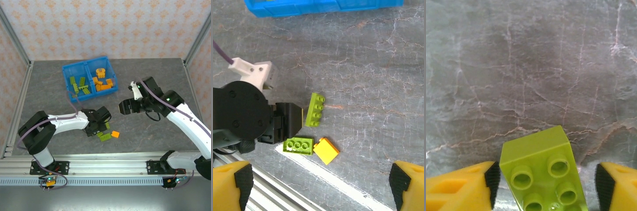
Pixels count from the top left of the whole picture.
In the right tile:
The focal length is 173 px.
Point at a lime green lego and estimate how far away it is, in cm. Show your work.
Position in the image: (538, 154)
Endpoints: (508, 185), (575, 167)
Size in the image = sqrt((575 - 508)^2 + (185 - 167)^2) = 69 px
Real size: about 3.0 cm
Distance = focal length * real size / size in the image = 173 * 3.0 / 69 = 7.5 cm
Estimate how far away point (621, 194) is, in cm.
6.5
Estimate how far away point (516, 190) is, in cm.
7.6
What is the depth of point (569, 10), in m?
0.08
